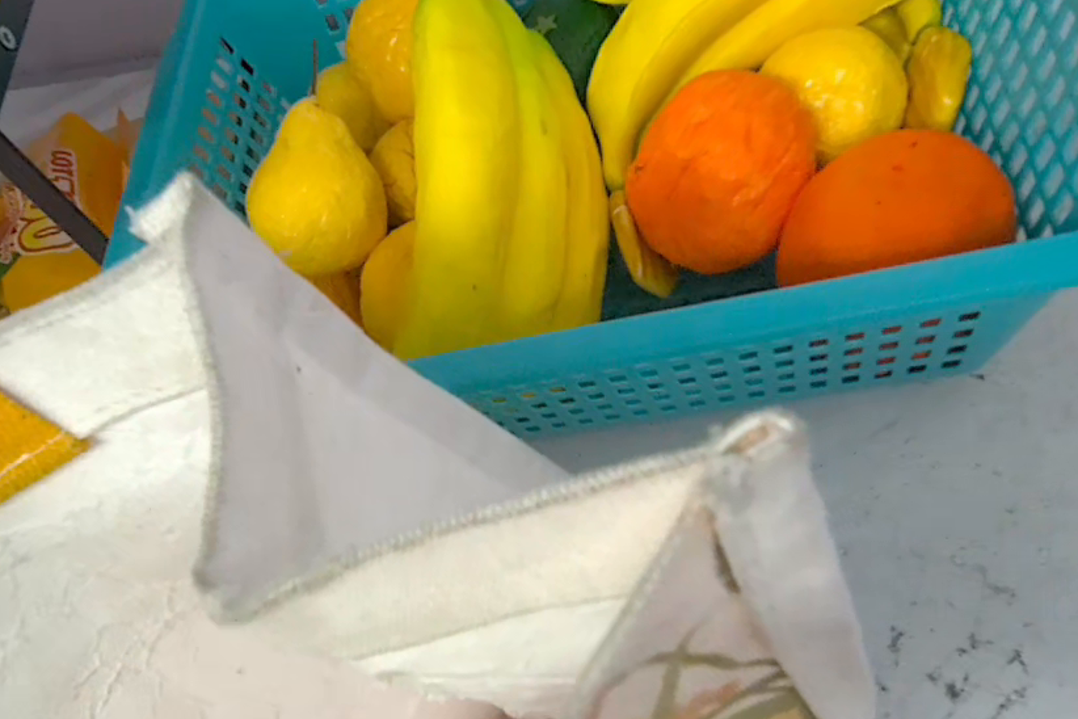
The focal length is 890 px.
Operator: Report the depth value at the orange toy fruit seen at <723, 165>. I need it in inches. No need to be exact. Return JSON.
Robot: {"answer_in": 12}
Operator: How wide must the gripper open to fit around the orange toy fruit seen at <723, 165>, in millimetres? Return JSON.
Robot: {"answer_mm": 57}
